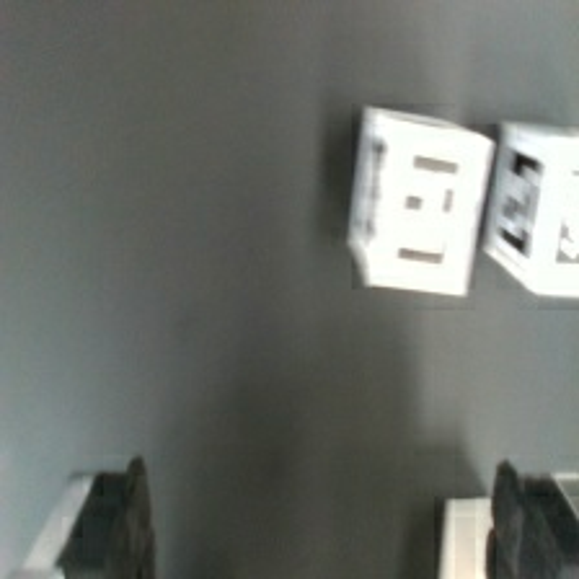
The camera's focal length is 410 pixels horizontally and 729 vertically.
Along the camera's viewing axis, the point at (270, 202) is 16 cm out.
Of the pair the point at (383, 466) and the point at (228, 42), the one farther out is the point at (383, 466).
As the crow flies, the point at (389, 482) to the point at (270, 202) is 9 cm.
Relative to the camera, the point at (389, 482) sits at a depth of 19 cm.
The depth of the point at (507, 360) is 18 cm.
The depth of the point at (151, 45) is 15 cm.
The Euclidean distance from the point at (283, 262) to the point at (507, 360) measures 10 cm.
